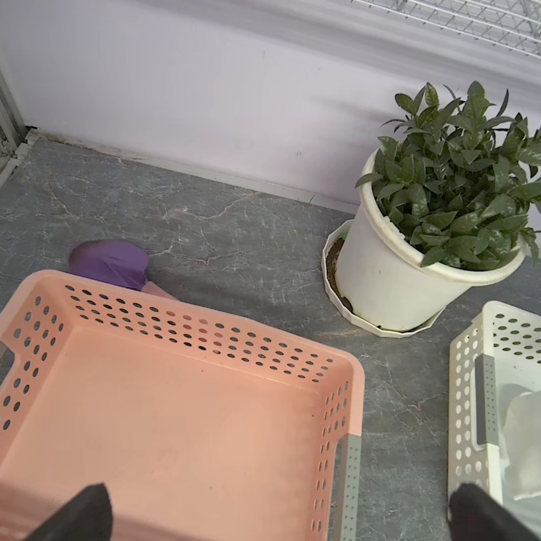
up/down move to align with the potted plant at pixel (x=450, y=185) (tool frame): 1.4 inches up
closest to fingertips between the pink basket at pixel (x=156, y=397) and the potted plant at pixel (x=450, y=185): The pink basket
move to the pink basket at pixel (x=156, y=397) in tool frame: 4.5 inches left, 5.5 inches down, 8.2 inches forward
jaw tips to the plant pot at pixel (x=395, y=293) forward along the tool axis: 10.3 inches
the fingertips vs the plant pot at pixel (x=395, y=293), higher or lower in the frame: Lower
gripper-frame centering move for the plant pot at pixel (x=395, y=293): 4.9 inches right, 2.4 inches down
